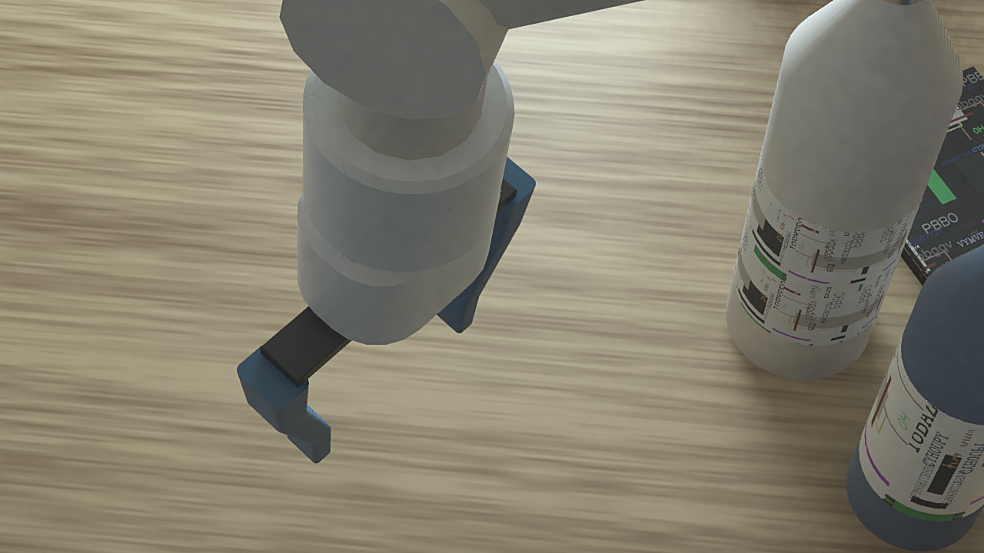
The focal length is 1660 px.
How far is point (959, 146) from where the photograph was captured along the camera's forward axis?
1.07m

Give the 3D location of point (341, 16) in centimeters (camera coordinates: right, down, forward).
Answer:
(-4.3, -7.4, 47.1)

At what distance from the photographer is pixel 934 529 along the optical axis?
35.59 inches

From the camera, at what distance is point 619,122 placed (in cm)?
109.3

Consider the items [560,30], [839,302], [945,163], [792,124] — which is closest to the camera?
[792,124]

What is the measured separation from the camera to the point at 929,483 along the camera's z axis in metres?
0.86

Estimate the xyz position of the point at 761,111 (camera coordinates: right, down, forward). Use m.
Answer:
(0.178, -0.109, 1.098)

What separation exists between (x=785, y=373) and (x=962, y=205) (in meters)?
0.17

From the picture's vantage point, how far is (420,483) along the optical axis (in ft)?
3.12

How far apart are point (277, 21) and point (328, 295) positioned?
0.56 metres

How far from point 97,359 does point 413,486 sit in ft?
0.69

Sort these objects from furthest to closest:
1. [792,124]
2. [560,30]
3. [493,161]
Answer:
[560,30]
[792,124]
[493,161]

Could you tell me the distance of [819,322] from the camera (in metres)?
0.93

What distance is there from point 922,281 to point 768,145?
21.3 centimetres

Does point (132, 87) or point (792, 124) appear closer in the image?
point (792, 124)

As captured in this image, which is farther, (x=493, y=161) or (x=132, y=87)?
(x=132, y=87)

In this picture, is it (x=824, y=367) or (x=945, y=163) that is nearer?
(x=824, y=367)

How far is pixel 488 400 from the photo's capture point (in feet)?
3.21

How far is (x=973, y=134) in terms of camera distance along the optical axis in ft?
3.52

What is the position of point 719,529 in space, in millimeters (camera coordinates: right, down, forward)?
(128, 142, 935)

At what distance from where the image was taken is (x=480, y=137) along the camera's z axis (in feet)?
1.80

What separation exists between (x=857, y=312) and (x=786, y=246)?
73mm

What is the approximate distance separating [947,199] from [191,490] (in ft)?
1.63
